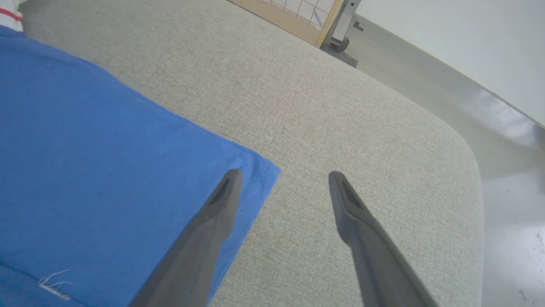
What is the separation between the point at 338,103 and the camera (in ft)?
0.894

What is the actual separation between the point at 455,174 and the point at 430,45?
786mm

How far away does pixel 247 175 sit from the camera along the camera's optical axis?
0.205 meters

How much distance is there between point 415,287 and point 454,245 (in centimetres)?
25.3

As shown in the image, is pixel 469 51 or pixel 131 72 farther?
pixel 469 51

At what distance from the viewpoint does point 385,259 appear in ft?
0.209

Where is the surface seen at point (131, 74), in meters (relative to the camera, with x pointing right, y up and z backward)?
(-0.140, 0.079, -0.221)

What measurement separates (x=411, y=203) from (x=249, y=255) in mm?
184

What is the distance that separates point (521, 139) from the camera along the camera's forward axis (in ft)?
2.960

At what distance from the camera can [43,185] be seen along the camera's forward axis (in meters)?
0.169

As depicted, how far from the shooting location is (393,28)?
2.713ft

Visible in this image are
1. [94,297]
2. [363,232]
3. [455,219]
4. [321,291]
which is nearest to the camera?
[363,232]

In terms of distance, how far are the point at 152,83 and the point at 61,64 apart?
0.085 meters

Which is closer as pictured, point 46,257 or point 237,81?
point 46,257

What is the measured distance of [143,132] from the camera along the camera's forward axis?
20.0 centimetres

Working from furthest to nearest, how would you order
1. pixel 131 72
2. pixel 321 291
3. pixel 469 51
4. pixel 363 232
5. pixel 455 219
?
pixel 469 51, pixel 455 219, pixel 131 72, pixel 321 291, pixel 363 232

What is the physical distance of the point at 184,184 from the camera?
19.1 cm

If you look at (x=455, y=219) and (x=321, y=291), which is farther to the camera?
(x=455, y=219)

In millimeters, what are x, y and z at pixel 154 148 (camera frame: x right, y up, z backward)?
(-104, 5, -197)

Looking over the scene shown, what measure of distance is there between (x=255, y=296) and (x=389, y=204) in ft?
0.525

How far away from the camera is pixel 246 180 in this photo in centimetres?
20.3

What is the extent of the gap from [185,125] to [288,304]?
180mm

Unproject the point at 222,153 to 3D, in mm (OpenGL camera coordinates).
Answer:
(-47, 0, -208)
